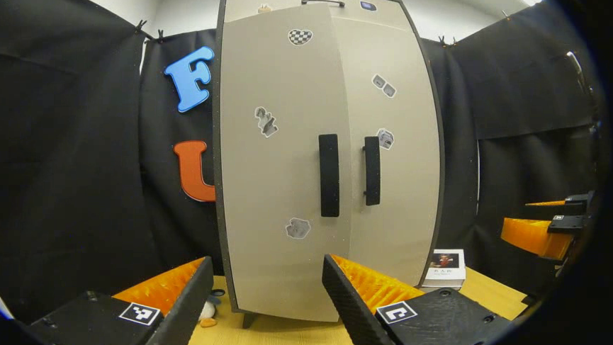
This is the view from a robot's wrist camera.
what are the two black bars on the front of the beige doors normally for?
pulling the doors open

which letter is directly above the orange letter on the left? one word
F

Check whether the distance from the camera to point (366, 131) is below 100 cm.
yep

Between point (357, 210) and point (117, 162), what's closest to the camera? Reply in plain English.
Comparing how far point (357, 210) and point (117, 162) are from the camera, the nearer is point (357, 210).

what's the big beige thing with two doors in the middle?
It's a cabinet.

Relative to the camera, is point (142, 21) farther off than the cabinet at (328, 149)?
yep

